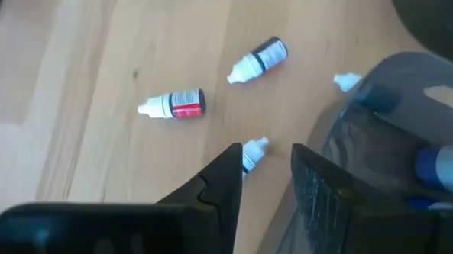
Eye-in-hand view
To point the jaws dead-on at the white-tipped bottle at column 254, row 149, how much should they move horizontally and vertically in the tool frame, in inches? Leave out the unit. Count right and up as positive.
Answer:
(-0.1, -1.1)
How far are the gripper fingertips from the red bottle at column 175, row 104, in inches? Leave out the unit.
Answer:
3.6
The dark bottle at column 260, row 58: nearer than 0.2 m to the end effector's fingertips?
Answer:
yes
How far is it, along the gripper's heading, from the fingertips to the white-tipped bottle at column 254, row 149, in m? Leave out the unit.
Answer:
0.059
